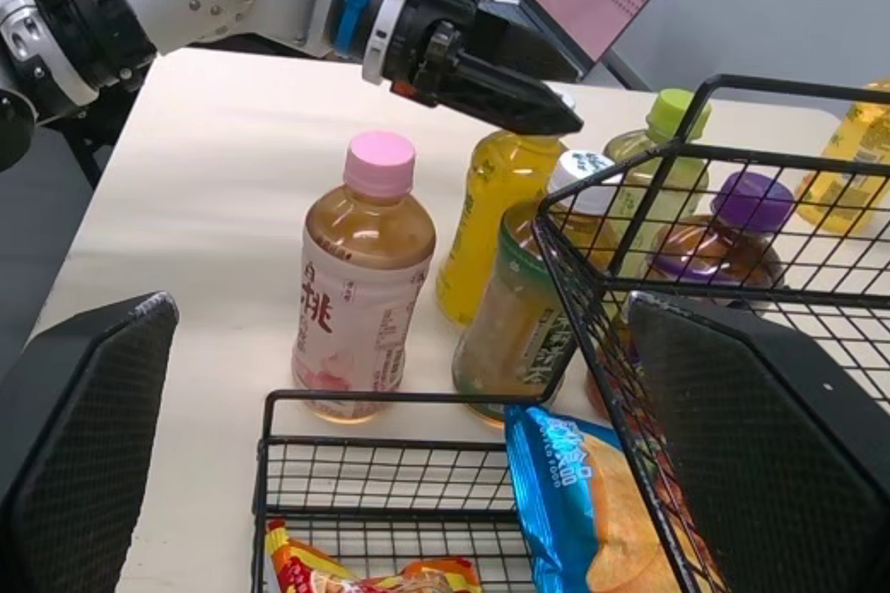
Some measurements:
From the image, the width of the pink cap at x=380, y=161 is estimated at 1.1 inches.
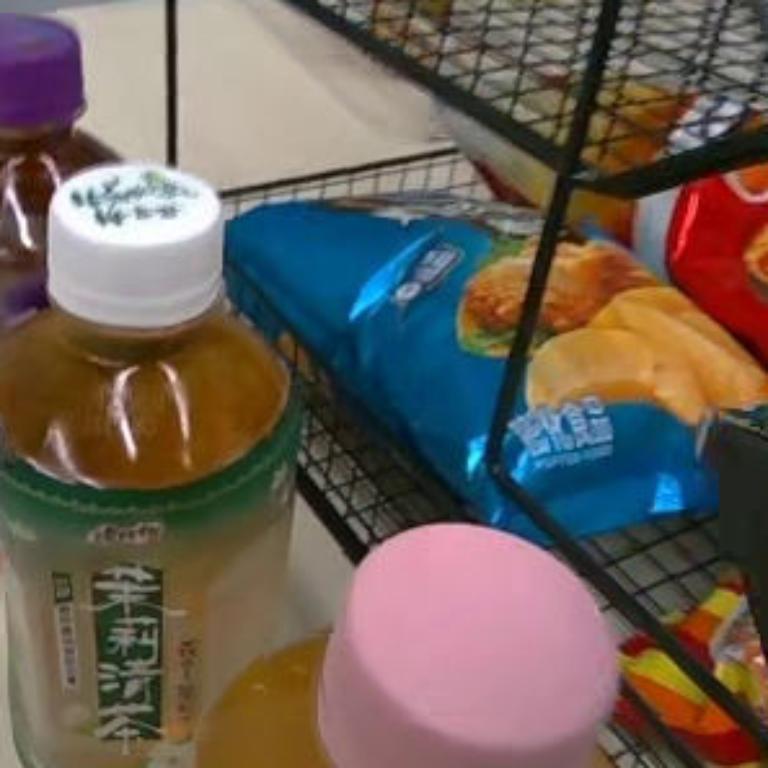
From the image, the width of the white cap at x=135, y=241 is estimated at 1.1 inches.
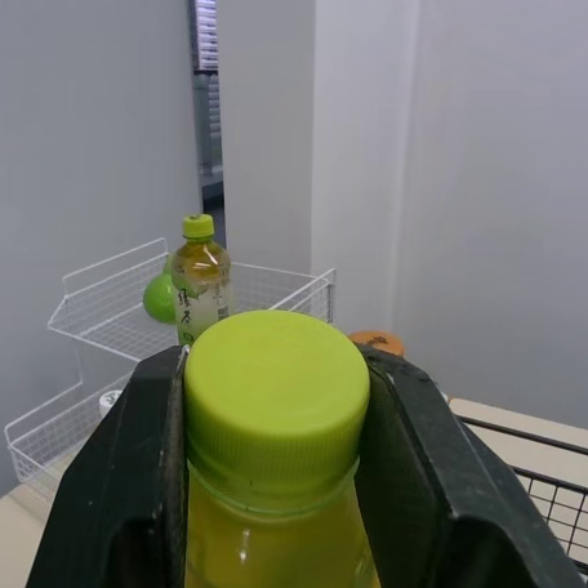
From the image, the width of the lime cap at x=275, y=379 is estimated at 1.1 inches.
